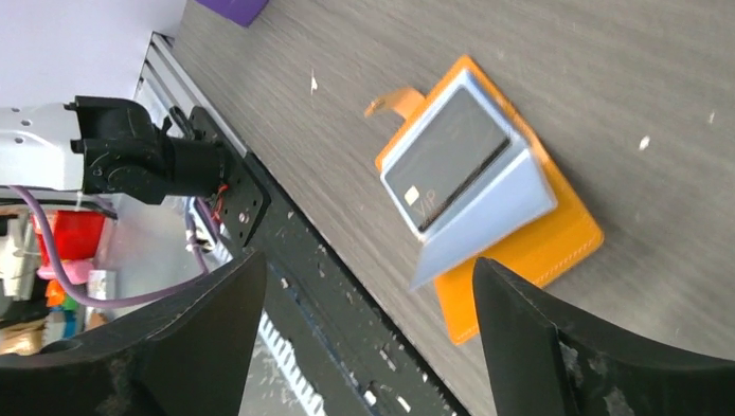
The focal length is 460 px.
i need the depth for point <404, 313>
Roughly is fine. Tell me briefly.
That's 332 mm.
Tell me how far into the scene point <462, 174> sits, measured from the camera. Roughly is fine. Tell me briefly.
Roughly 286 mm from the viewpoint.
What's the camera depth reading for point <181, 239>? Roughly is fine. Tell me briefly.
About 586 mm from the camera.
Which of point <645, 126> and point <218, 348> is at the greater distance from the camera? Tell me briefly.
Point <645, 126> is the more distant one.
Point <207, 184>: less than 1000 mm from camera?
yes
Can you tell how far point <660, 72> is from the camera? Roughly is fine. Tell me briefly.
Somewhere near 224 mm.
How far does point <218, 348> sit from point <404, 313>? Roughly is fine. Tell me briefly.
Roughly 239 mm in a straight line.
